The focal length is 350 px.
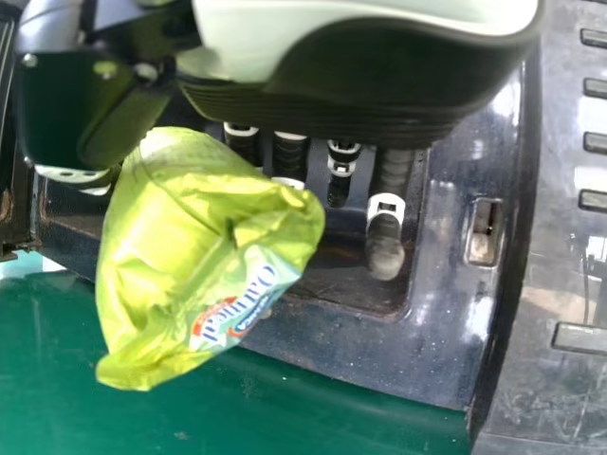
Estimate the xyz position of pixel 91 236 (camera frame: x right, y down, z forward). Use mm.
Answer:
(-166, 24, 225)

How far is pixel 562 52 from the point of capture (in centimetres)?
9.9

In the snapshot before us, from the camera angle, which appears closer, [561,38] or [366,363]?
[561,38]

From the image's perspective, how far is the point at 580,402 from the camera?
0.093 metres

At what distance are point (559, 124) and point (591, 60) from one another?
1.13 inches

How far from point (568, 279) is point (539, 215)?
0.084 feet

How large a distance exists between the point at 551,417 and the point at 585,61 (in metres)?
0.134

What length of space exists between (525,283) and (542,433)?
0.063 meters

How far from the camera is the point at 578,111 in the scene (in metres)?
0.098

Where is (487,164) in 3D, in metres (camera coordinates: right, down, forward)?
(0.072, -0.017, 0.135)

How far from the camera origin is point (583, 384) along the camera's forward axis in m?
0.093

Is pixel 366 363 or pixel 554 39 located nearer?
pixel 554 39

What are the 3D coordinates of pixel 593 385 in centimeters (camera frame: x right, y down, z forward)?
(10.3, 6.7, 9.1)

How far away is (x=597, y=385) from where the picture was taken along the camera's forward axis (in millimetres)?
90

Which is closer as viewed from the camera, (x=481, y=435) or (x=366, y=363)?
(x=481, y=435)

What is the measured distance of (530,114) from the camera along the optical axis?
0.114 metres

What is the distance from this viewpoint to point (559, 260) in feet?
0.336

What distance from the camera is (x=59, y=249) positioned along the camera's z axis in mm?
242

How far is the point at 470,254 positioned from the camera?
13.8 centimetres

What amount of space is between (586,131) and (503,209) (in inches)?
1.87

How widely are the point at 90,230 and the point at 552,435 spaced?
0.304m
